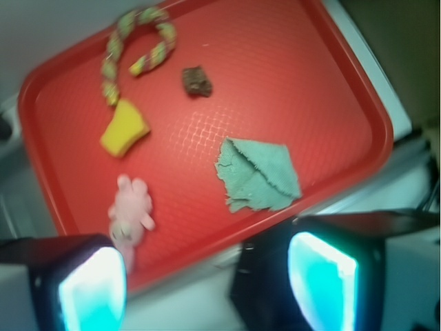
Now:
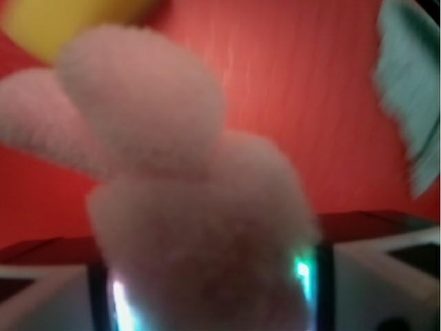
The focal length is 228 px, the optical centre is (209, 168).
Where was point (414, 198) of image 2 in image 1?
[229, 211]
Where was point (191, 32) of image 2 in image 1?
[156, 137]
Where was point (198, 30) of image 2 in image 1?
[158, 137]
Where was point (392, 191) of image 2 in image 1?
[219, 206]
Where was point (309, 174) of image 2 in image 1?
[187, 193]
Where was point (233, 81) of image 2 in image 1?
[166, 156]
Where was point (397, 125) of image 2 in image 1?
[223, 182]
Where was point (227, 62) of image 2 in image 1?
[165, 149]
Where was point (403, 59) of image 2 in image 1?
[229, 158]
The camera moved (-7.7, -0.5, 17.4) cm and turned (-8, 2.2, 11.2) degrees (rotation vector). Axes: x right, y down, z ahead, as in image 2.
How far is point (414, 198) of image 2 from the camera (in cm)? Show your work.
In image 1: (229, 211)
Lens distortion: too large to triangulate
Depth ≈ 9.8 cm
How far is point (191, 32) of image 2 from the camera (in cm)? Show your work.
In image 1: (156, 137)
Lens distortion: too large to triangulate
Depth ≈ 9.0 cm
